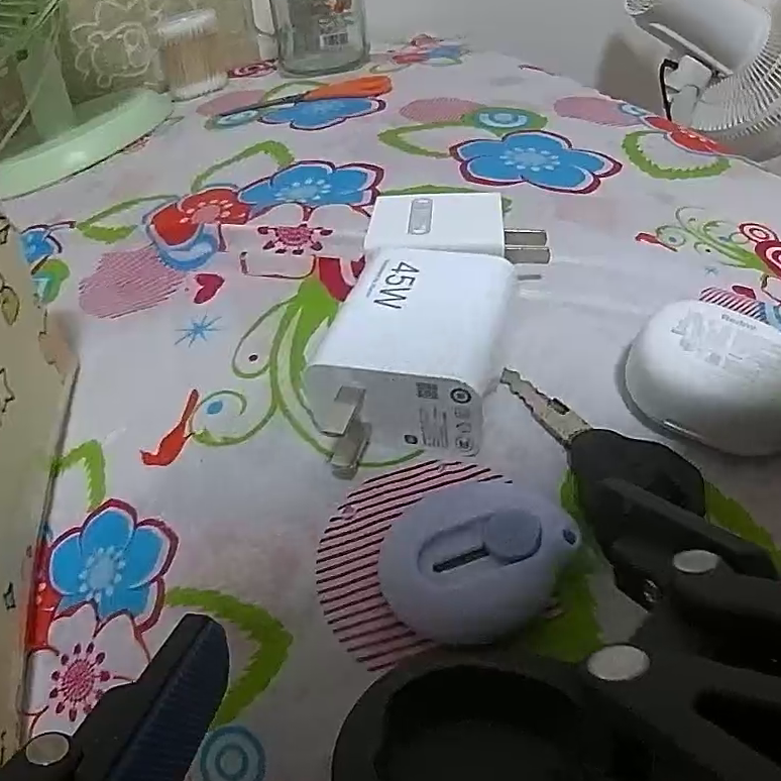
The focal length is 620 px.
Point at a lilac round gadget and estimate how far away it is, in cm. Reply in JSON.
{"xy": [483, 569], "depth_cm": 12.9}
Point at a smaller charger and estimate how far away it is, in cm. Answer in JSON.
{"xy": [443, 226], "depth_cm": 19.4}
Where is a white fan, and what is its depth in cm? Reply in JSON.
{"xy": [746, 44], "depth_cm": 53.3}
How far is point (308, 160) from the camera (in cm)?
30.3
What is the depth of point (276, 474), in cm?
16.2
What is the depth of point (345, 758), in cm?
10.6
